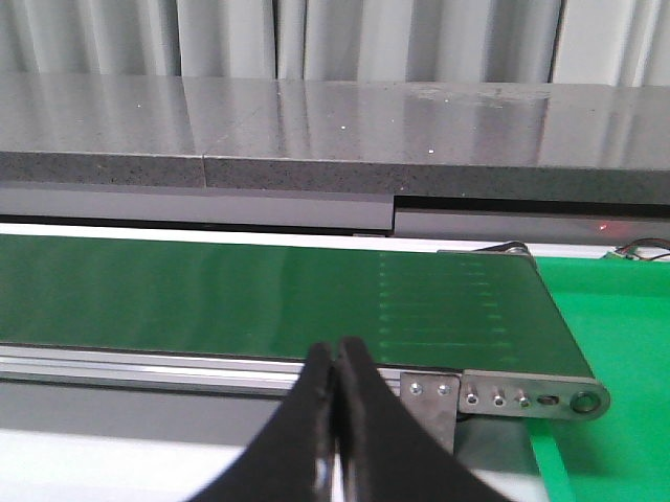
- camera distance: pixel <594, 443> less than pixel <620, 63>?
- yep
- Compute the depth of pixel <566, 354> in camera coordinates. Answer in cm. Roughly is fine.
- Somewhere near 31 cm.
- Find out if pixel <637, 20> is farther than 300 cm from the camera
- nope
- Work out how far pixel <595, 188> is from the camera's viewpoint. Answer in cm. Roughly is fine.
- The camera is 56 cm from pixel <595, 188>.
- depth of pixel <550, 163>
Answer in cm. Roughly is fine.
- 57 cm or so.
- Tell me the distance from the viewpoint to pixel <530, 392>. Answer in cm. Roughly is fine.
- I'd estimate 29 cm.
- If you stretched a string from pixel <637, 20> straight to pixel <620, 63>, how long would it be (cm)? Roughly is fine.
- The distance is about 8 cm.
